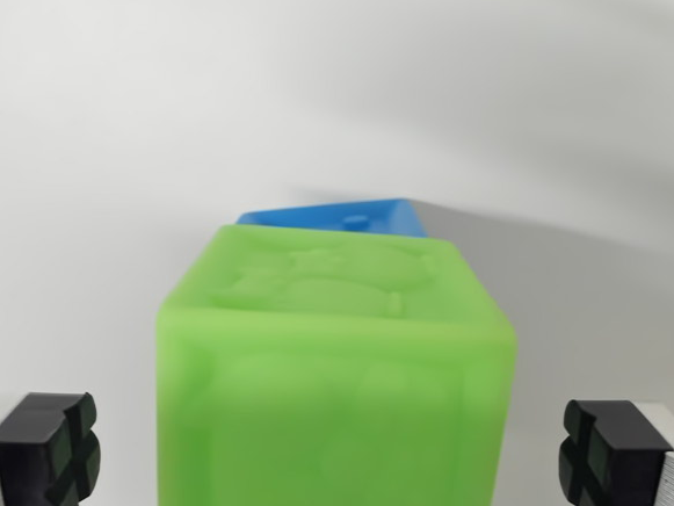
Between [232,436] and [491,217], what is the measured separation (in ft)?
0.382

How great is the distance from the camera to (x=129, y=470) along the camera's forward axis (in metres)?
0.211

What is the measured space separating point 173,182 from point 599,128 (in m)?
0.128

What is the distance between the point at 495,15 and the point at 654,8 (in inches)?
1.74

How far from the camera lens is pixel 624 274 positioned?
0.186 m

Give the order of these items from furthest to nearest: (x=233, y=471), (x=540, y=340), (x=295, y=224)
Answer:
(x=540, y=340) → (x=295, y=224) → (x=233, y=471)

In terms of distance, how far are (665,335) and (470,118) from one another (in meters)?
0.097

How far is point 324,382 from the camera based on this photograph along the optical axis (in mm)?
92

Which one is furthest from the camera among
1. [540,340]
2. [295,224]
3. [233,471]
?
[540,340]

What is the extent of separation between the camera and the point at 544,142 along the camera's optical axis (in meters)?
0.175

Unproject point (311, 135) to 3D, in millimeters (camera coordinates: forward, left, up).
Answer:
(176, 8, 35)

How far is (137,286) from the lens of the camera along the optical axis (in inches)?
7.51

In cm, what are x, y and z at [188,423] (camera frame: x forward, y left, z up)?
(9.1, 2.3, -2.6)

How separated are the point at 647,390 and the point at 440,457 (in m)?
0.135

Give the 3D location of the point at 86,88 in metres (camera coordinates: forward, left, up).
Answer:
(0.174, 0.073, 0.048)

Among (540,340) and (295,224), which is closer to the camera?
(295,224)

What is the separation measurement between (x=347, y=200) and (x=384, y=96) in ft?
0.106

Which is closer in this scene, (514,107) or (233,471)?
(233,471)

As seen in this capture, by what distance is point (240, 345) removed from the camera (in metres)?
0.089

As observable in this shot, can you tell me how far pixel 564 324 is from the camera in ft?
0.628

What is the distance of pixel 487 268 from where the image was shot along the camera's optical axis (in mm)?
186

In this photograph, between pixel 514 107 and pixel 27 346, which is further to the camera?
pixel 27 346

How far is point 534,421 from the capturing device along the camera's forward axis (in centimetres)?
20.2
